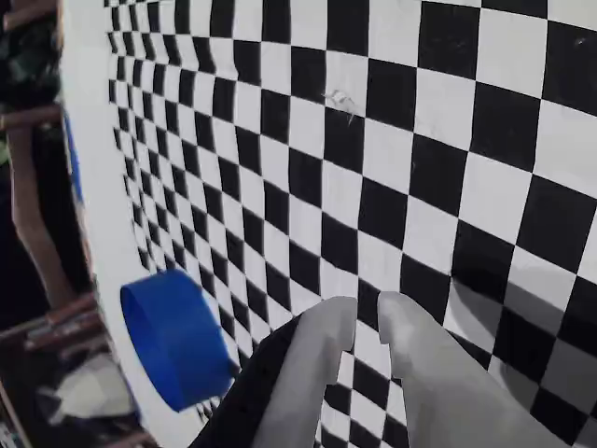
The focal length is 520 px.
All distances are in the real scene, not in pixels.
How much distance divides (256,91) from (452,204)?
99 mm

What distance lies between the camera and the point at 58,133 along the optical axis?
86.2 cm

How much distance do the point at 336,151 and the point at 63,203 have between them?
77.7 cm

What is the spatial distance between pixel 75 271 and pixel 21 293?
414mm

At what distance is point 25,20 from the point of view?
1.602 ft

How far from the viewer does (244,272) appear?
0.846ft

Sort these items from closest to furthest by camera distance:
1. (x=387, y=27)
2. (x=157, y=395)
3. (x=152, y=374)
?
(x=387, y=27), (x=152, y=374), (x=157, y=395)

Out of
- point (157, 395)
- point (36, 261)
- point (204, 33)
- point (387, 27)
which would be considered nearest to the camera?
point (387, 27)

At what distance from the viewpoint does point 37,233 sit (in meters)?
0.711

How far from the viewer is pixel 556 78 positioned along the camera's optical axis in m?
0.107

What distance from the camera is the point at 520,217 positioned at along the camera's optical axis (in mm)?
128

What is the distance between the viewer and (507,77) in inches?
4.63

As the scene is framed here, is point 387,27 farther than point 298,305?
No

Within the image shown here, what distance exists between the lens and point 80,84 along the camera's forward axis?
0.429 meters

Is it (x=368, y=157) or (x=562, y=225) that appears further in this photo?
(x=368, y=157)

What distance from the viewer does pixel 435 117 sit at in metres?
0.140

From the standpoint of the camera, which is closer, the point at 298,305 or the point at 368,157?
the point at 368,157

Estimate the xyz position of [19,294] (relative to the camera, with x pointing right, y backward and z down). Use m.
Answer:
(-0.759, -0.987, 0.177)

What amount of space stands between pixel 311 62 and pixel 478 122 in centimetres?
6.9

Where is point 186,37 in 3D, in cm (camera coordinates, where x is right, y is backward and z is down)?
(-7.6, -23.5, -9.3)

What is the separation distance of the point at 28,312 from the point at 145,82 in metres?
1.037

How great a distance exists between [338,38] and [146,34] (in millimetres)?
172

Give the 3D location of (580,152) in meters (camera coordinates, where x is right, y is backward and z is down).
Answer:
(0.059, -0.109, -0.016)
